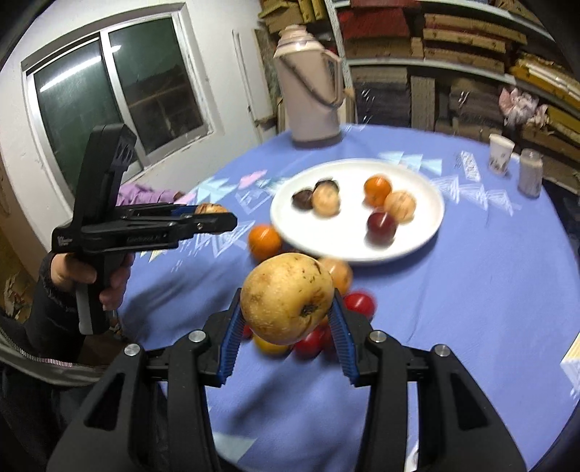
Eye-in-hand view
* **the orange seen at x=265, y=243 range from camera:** 275 mm.
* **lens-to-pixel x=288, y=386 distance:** 167 mm.
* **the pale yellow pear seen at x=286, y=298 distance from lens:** 89 mm.
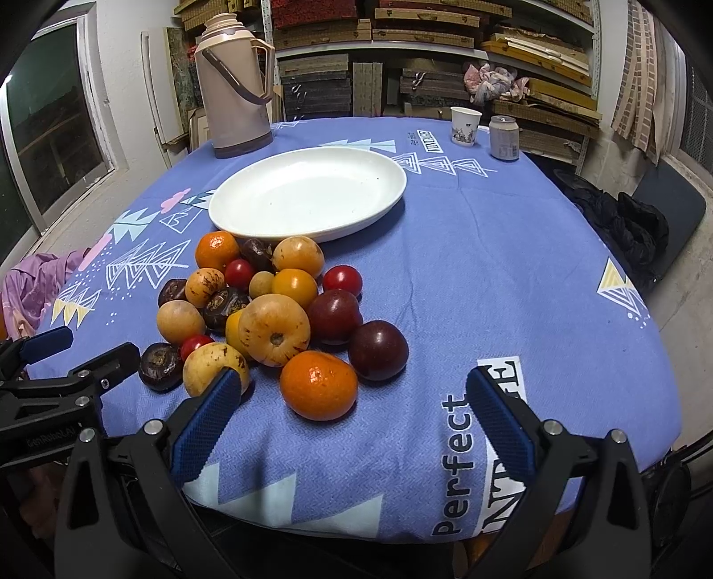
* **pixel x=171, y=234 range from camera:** 339 mm.
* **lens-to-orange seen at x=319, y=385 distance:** 143 mm.
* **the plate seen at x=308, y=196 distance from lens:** 353 mm.
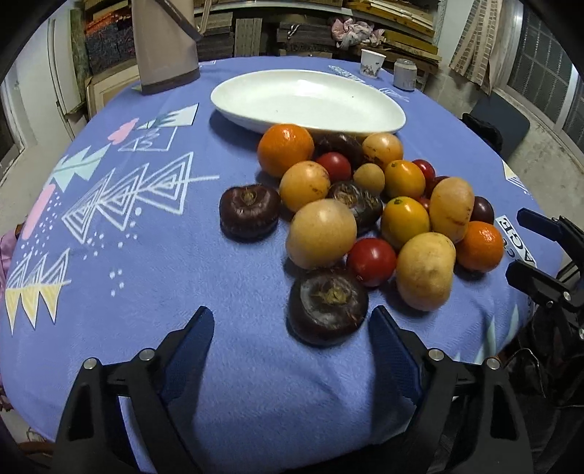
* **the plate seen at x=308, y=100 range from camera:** 286 mm.
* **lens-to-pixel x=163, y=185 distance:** 176 mm.
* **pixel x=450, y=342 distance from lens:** 112 mm.
